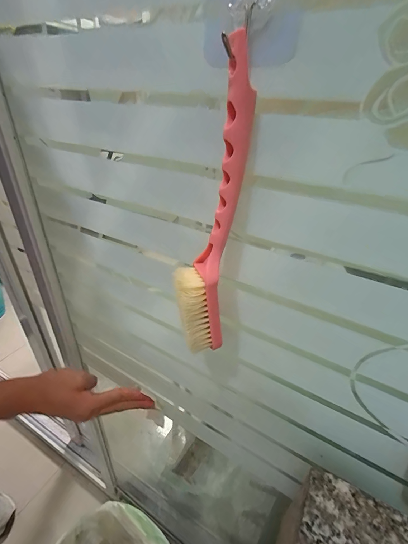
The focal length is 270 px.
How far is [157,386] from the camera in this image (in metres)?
0.38

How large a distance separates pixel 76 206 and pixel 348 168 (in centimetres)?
26.1

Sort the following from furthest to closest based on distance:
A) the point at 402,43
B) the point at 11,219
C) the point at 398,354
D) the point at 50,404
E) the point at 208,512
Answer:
the point at 208,512, the point at 11,219, the point at 50,404, the point at 398,354, the point at 402,43

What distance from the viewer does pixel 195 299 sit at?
0.667ft

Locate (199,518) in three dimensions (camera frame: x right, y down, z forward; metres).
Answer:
(-0.011, 0.653, 0.724)

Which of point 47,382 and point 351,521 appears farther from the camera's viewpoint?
point 47,382

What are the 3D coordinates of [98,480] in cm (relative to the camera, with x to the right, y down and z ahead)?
(-32.2, 63.8, 83.4)

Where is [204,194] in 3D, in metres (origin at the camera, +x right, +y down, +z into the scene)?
(0.001, -0.059, 0.207)

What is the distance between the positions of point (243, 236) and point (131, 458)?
2.865 ft

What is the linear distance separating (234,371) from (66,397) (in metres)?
0.22

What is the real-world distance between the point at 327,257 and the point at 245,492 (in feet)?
2.88

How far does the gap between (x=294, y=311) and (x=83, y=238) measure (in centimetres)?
24.2

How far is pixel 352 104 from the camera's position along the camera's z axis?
137 millimetres

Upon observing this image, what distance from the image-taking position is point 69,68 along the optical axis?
21.9 cm

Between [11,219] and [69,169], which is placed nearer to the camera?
[69,169]

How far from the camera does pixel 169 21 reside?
171 millimetres

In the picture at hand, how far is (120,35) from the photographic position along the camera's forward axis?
0.618 ft

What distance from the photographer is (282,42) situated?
5.57 inches

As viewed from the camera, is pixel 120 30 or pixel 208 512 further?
pixel 208 512

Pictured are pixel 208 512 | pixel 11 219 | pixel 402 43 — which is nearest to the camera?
pixel 402 43

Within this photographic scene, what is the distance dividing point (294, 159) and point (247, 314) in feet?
0.42

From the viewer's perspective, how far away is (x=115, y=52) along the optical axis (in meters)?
0.20

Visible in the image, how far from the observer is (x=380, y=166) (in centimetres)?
14.4
